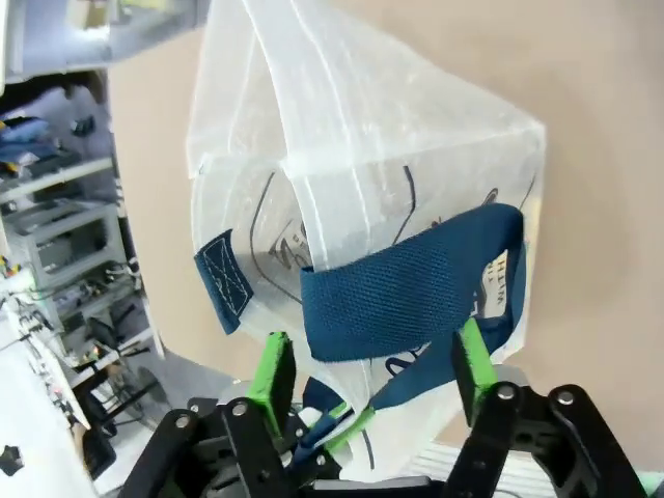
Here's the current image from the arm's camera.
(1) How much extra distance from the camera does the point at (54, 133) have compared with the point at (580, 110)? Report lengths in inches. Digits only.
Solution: 80.5
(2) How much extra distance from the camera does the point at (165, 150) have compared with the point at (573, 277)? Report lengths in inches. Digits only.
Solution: 8.3
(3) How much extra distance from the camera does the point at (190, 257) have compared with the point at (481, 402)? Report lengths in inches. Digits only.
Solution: 19.9
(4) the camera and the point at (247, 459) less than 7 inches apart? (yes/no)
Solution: Yes
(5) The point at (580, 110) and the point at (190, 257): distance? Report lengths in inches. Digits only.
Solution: 23.4
